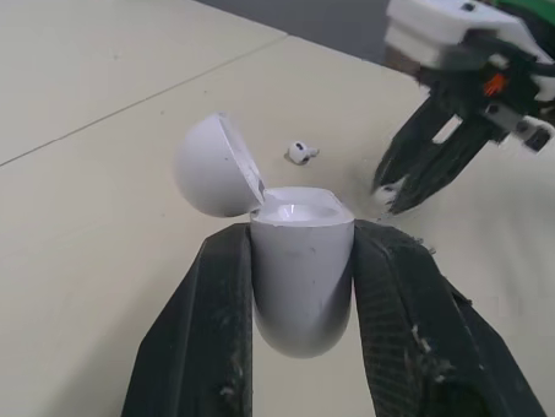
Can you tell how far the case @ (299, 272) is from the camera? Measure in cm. 8.6 centimetres.
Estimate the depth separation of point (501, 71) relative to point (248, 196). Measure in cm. 14.8 centimetres.
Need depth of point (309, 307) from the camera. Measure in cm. 8.8 centimetres.
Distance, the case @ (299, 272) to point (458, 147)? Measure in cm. 20.3 centimetres.
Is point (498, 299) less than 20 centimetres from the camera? No.
